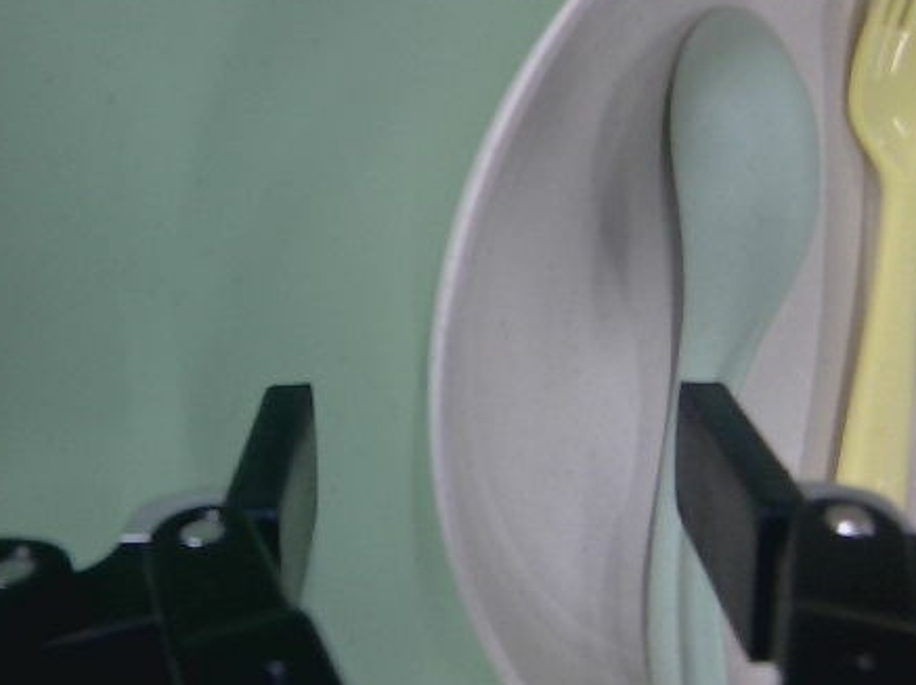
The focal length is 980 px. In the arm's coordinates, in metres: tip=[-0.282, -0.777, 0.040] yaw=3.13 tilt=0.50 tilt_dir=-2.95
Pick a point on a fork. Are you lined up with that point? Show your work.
Fork: at (887, 311)
Spot straight below the gripper: (431, 399)
Gap right in the picture ≈ 0.113 m
Gap up in the picture ≈ 0.005 m
Picture right, in the arm's axes = (cos(yaw), sin(yaw)) = (cos(3.13), sin(3.13)) = (-1.000, 0.012)
Picture up, in the arm's axes = (-sin(yaw), cos(yaw)) = (-0.012, -1.000)
Move = gap right * picture right + gap up * picture up = 0.113 * (-1.000, 0.012) + 0.005 * (-0.012, -1.000) = (-0.113, -0.004) m
Goal = tip + move = (-0.282, -0.777) + (-0.113, -0.004) = (-0.395, -0.781) m
Length of the move = sqrt((-0.113)^2 + (-0.004)^2) = 0.113 m
Lined up (within 0.02 m)? 0.113 >= 0.02, so no
